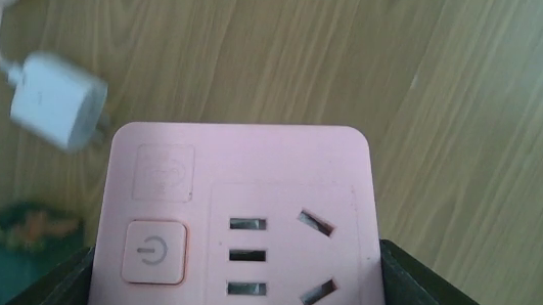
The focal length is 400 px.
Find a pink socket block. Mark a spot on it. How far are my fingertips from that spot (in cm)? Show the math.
Where the fingertips would meet: pixel (235, 268), depth ~ 9.5 cm
Pink socket block: pixel (237, 248), depth ~ 8.1 cm
Ahead = object depth - fingertip depth = 8.1 - 9.5 = -1.4 cm
Right of the fingertips ~ 0.0 cm
Down from the fingertips ~ -0.9 cm
Straight-line distance = sqrt(ahead**2 + right**2 + down**2) = sqrt((-1.4)**2 + 0.0**2 + (-0.9)**2) = 1.7 cm
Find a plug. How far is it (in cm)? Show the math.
Pixel: (57, 103)
Edges: (9, 76), (97, 122)
Apparent size = sqrt((97 - 9)**2 + (122 - 76)**2) = 99 px
True size ~ 6.2 cm
Depth = focal length * true size / apparent size = 400 * 6.2 / 99 = 25.1 cm
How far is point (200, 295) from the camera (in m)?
0.077
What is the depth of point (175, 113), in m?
0.243
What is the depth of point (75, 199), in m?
0.274
